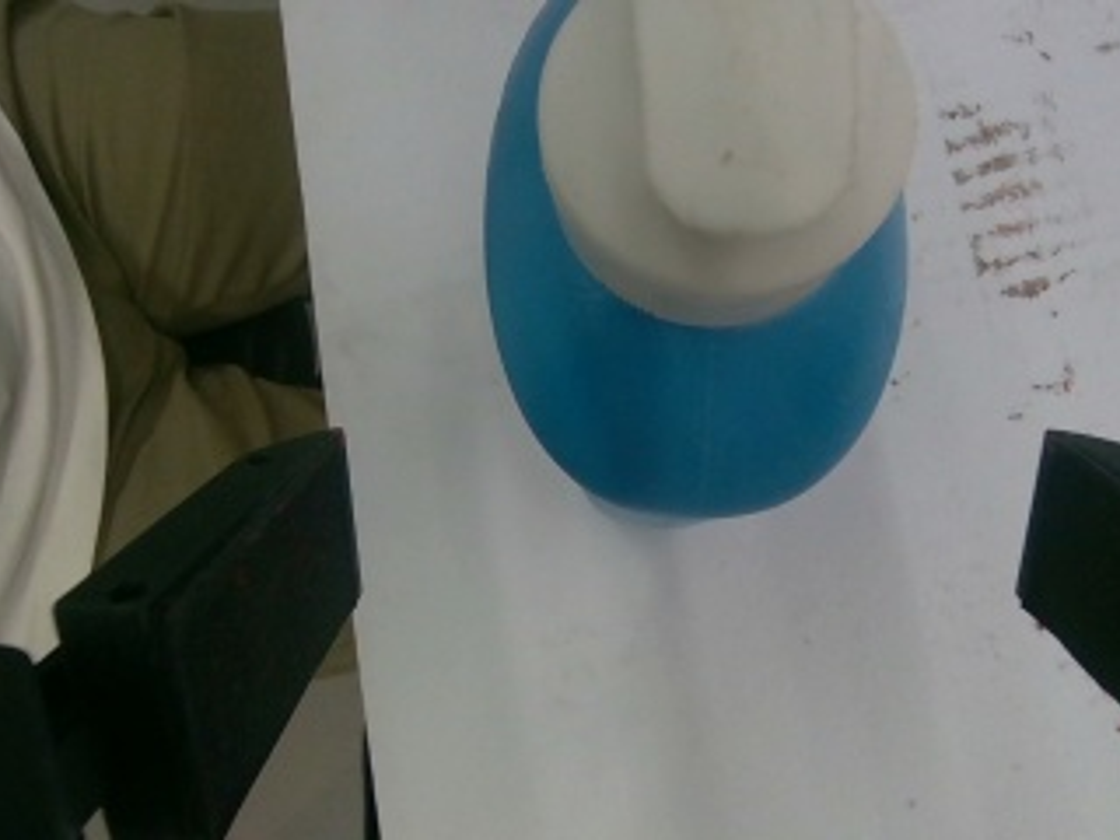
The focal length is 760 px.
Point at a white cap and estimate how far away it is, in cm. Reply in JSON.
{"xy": [726, 106], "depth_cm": 5.3}
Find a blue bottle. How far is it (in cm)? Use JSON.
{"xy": [694, 407], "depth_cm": 8.2}
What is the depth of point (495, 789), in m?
0.236
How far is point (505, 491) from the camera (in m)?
0.248
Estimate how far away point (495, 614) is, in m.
0.243
